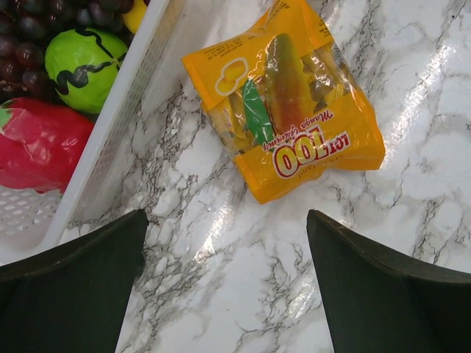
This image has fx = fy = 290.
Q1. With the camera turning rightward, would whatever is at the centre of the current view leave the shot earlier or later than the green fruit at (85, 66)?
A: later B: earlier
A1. A

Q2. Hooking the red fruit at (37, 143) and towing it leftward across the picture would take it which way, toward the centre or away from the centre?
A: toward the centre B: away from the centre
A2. B

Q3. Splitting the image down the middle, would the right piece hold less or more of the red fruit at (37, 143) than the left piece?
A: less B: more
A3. A

